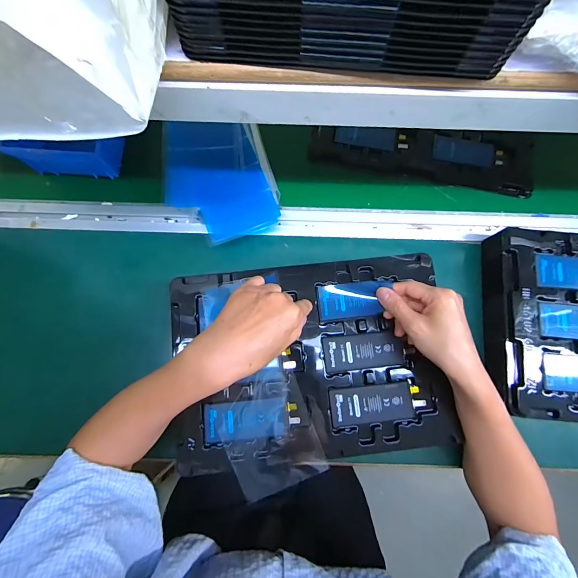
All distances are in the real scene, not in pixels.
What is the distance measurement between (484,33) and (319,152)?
28.1 centimetres

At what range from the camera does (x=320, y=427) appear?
14.52 inches

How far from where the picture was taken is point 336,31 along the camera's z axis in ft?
0.700

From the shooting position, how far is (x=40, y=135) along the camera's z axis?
0.227 m

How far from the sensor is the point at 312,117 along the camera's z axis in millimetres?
278

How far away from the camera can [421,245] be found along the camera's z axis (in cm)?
45.9

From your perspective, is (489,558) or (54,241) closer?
(489,558)

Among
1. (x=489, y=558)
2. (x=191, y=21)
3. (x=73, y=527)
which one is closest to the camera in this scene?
(x=191, y=21)

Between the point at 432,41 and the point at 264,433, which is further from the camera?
the point at 264,433

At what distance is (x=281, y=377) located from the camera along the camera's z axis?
1.231 feet

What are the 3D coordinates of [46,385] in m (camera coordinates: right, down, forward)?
(-0.428, 0.170, 0.560)

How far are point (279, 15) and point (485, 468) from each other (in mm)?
454

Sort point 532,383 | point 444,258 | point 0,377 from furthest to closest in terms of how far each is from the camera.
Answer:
point 0,377 > point 444,258 > point 532,383

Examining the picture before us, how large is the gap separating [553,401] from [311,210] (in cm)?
37.5

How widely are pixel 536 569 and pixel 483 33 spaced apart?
453 mm

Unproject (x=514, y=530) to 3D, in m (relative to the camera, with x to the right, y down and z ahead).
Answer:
(0.242, 0.259, 0.340)

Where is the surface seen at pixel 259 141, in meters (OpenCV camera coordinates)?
(-0.042, -0.208, 0.444)

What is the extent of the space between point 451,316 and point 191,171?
1.191 ft

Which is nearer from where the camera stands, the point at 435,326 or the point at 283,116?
the point at 283,116

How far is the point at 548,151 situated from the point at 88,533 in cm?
71.1

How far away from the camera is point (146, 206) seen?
0.465 m

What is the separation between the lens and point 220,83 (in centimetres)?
25.1

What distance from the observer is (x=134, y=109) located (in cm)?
20.4
